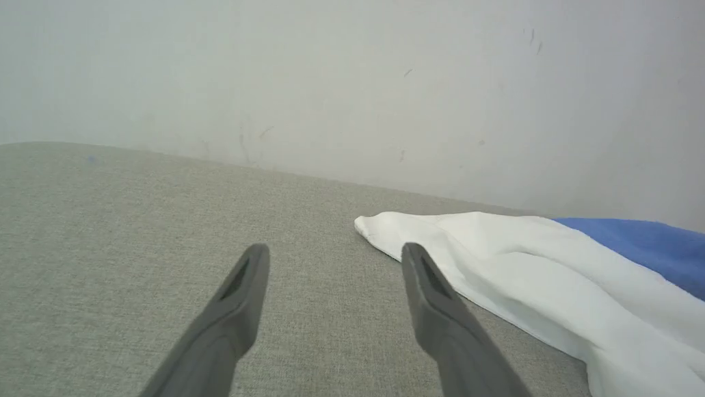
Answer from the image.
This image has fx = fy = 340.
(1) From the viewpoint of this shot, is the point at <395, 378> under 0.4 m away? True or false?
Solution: true
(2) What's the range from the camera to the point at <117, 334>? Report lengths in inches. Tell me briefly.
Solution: From the lens, the point at <117, 334> is about 7.2 in away.
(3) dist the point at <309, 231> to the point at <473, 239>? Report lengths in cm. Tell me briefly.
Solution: Going straight from the point at <309, 231> to the point at <473, 239> covers 14.6 cm.
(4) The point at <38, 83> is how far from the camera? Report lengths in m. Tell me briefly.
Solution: The distance from the camera to the point at <38, 83> is 0.491 m.
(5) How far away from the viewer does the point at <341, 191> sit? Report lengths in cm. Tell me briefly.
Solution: From the viewpoint of this photo, the point at <341, 191> is 39.5 cm away.
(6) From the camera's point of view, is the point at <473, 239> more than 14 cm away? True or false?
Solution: true
